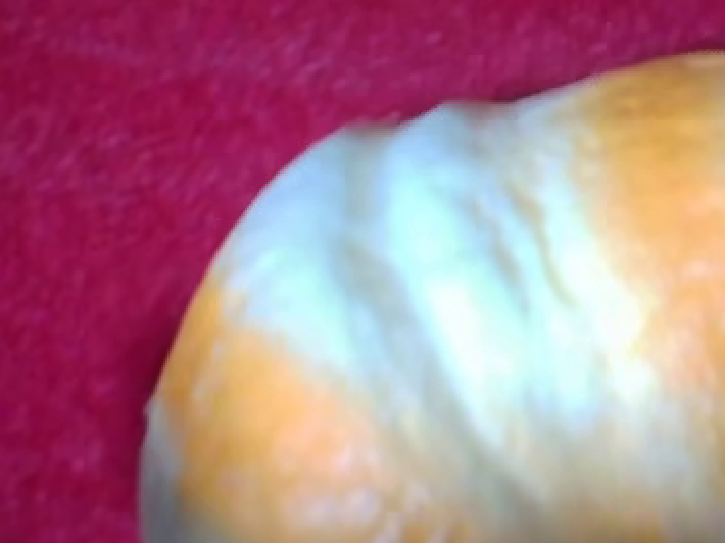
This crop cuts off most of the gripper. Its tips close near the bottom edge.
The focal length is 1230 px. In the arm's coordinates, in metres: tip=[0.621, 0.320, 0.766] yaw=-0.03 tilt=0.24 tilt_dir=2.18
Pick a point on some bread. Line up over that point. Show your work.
Bread: pixel (552, 380)
Going straight down, the gripper lands at: (389, 528)
Offset right in the picture ≈ 0.015 m
Offset up in the picture ≈ 0.022 m
Picture right, in the arm's axes = (cos(yaw), sin(yaw)) = (cos(-0.03), sin(-0.03)) = (1.000, -0.030)
Picture up, in the arm's axes = (-sin(yaw), cos(yaw)) = (0.030, 1.000)
Move = offset right × picture right + offset up × picture up = 0.015 × (1.000, -0.030) + 0.022 × (0.030, 1.000) = (0.016, 0.022) m
New position = tip + move = (0.621, 0.320) + (0.016, 0.022) = (0.637, 0.342) m
Distance to move = √(0.016² + 0.022²) = 0.027 m
Lined up already (within 0.02 m)? 0.027 ≥ 0.02, so no
